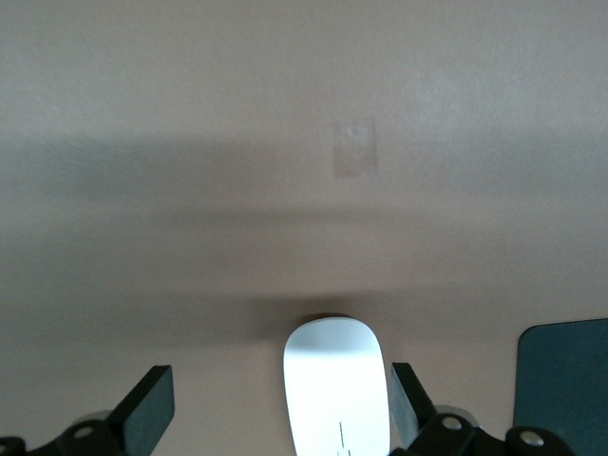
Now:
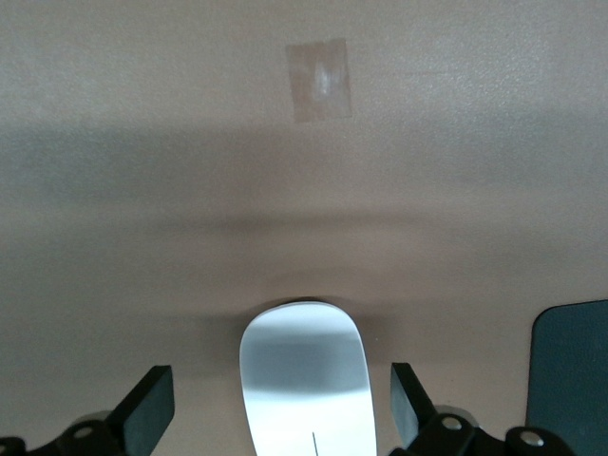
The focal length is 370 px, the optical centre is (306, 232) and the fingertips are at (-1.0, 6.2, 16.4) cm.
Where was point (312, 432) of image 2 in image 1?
[339, 422]
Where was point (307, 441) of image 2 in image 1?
[335, 431]
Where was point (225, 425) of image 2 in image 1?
[259, 401]
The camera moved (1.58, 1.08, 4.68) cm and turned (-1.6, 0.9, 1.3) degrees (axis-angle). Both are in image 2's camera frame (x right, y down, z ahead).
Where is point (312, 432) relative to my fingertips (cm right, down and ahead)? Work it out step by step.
Match in image 1: (339, 422)
Lens distortion: small
Without the rotation = (339, 422) rotated by (1.6, -0.9, -1.3) degrees = (337, 408)
Shift in x = 337 - 312 = 25 px
Pixels from centre = 337 - 306 = 31 px
Depth = (focal length * move right - pixels from centre * move ahead) / shift = (370 * 1.58 - 31 * 4.68) / 25 = (584.6 - 145.08) / 25 = 439.52 / 25 = 17.6 cm
Right of the camera = (x - centre x) * depth / focal length = (312 - 306) * 17.6 / 370 = 0.3 cm
Down from the camera = (y - centre y) * depth / focal length = (432 - 232) * 17.6 / 370 = 9.5 cm
Offset = (right, down, depth) - fingertips = (0.3, 9.5, 17.6) - (-1.0, 6.2, 16.4) = (1.3, 3.3, 1.2) cm
Between the fingers? no
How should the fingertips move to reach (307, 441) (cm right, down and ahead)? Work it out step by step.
Match in image 1: (335, 431)
Lens distortion: small
Without the rotation = (335, 431) rotated by (1.6, -0.9, -1.3) degrees = (333, 417)
Shift in x = 333 - 307 = 26 px
Pixels from centre = 333 - 306 = 27 px
Depth = (focal length * move right - pixels from centre * move ahead) / shift = (370 * 1.58 - 27 * 4.68) / 26 = (584.6 - 126.36) / 26 = 458.24 / 26 = 17.6 cm
Right of the camera = (x - centre x) * depth / focal length = (307 - 306) * 17.6 / 370 = 0.0 cm
Down from the camera = (y - centre y) * depth / focal length = (441 - 232) * 17.6 / 370 = 9.9 cm
Offset = (right, down, depth) - fingertips = (0.0, 9.9, 17.6) - (-1.0, 6.2, 16.4) = (1.0, 3.7, 1.2) cm
Between the fingers? no
